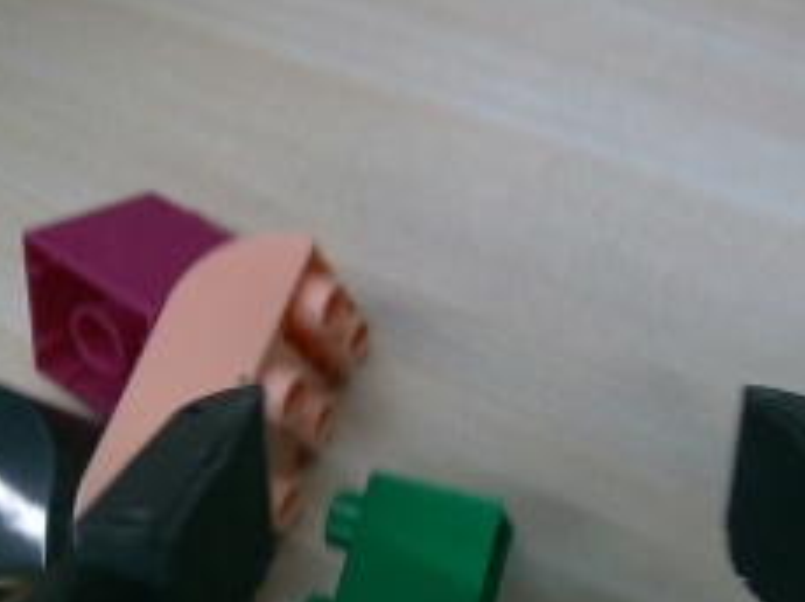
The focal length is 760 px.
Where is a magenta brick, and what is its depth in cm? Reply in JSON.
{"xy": [110, 257], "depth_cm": 12.9}
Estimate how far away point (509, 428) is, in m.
0.140
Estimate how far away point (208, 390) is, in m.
0.116
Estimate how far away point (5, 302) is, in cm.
16.4
